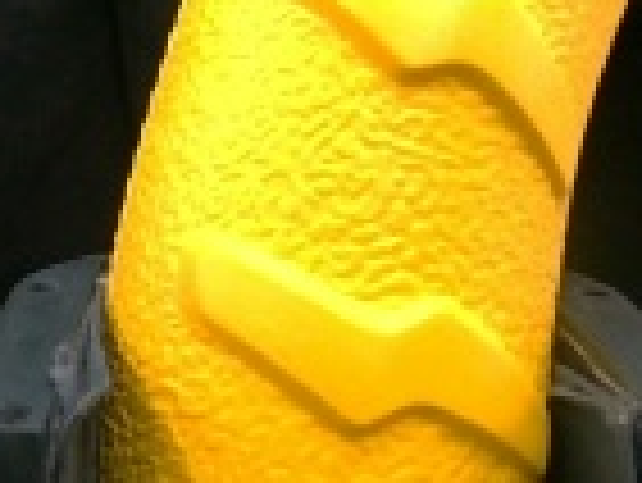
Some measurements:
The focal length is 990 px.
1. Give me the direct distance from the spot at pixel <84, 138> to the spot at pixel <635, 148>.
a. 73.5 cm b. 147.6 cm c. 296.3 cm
a
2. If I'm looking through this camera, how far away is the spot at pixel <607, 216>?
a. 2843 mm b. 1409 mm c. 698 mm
b
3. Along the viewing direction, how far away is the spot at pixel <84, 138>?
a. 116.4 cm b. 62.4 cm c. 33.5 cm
a
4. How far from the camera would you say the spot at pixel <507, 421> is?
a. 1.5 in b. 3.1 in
b
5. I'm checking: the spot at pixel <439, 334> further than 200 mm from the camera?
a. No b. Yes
a
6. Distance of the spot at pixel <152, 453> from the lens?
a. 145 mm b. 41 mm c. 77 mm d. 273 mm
c
